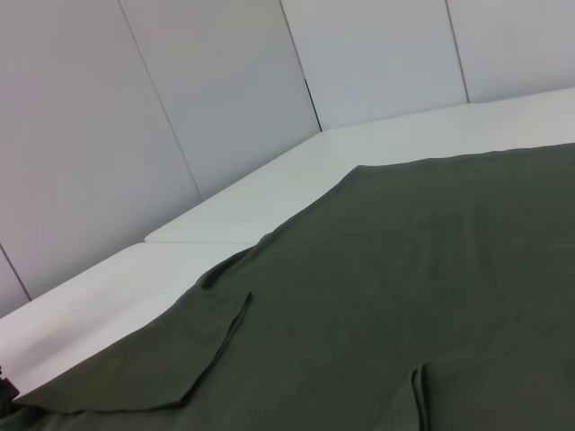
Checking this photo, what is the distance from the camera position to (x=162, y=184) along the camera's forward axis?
3.639ft

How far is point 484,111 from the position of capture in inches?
39.40

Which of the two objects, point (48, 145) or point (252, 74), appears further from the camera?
point (252, 74)

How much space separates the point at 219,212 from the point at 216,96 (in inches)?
12.21

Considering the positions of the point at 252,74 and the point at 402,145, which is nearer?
the point at 402,145

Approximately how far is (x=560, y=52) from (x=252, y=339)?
30.34 inches

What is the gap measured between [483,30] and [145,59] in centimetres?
64.4

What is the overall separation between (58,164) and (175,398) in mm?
647

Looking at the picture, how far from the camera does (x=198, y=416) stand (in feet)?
1.413

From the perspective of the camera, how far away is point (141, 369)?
0.530m

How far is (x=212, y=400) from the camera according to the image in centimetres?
44.2

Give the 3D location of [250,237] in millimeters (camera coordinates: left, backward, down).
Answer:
(63, -815, 31)

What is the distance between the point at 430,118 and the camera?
1102mm

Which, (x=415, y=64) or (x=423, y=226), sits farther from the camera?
(x=415, y=64)

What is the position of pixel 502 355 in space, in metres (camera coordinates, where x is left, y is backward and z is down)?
(-0.142, -0.371, 0.093)

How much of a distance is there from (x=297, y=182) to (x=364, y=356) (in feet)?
2.012

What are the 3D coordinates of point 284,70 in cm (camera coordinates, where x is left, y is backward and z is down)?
(1.9, -130.7, -35.2)

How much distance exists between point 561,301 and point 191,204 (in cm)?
86.3

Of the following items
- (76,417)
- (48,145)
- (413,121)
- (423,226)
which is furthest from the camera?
(413,121)

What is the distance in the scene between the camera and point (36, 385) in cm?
59.8

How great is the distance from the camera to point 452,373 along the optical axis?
1.221 feet

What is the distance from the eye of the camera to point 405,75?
1163 millimetres

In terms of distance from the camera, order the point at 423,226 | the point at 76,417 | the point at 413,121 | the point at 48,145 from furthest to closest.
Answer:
the point at 413,121, the point at 48,145, the point at 423,226, the point at 76,417
